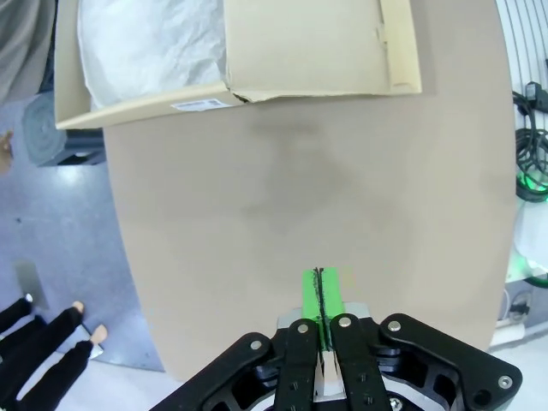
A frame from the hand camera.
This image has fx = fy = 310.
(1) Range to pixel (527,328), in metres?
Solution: 1.301m
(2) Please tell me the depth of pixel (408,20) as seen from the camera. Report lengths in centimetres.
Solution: 29.5cm
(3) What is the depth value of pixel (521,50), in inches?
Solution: 16.6in
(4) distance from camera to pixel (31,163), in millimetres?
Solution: 1449mm
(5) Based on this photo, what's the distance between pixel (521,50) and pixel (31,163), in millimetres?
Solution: 2225mm
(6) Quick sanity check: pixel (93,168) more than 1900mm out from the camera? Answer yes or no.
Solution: no
